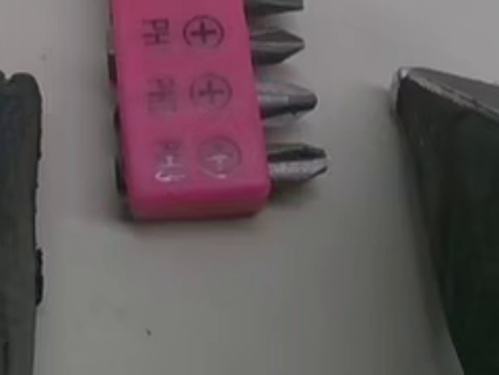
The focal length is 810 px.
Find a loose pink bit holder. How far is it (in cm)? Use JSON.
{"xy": [186, 38], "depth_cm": 9.6}
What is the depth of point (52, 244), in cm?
9.5
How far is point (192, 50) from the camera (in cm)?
9.6
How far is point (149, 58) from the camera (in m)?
0.095
